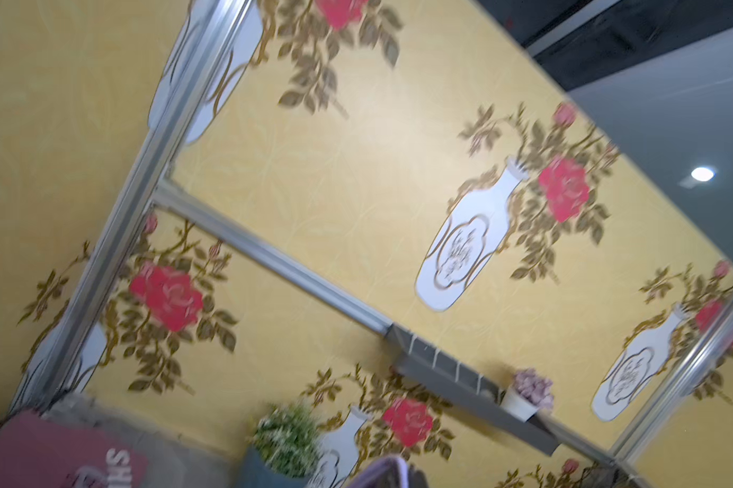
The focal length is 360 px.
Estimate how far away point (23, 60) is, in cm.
31.1
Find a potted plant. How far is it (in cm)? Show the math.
Position in the image: (281, 457)
Edge pixels: (247, 452), (310, 475)
Apparent size = √((310 − 247)² + (475 − 452)²) = 67 px
Actual size ≈ 12.1 cm
Distance from the camera = focal length × actual size / apparent size = 360 × 12.1 / 67 = 65.0 cm
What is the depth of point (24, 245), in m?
0.43
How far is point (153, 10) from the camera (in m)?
0.43
